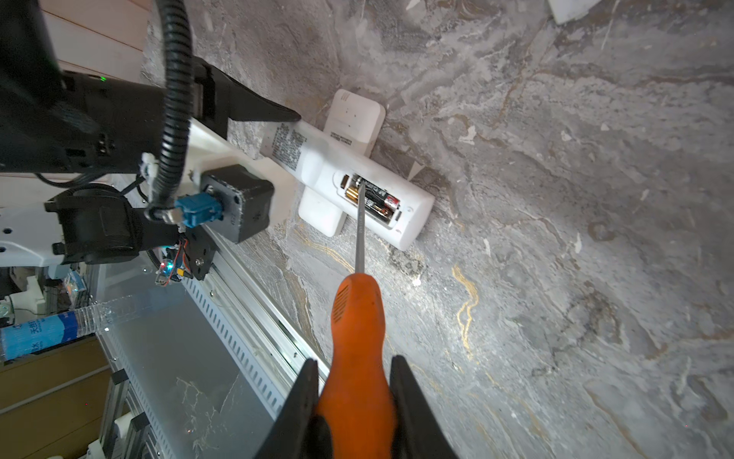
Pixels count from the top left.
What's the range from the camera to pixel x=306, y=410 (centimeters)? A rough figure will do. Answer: 6 centimetres
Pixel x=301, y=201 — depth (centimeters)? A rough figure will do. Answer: 28 centimetres
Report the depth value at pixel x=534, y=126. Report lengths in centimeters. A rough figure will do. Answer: 18 centimetres
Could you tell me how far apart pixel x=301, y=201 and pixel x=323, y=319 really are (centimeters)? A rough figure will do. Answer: 13 centimetres
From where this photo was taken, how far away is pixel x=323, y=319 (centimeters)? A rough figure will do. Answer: 29 centimetres
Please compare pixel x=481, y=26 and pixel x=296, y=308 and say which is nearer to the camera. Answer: pixel x=481, y=26
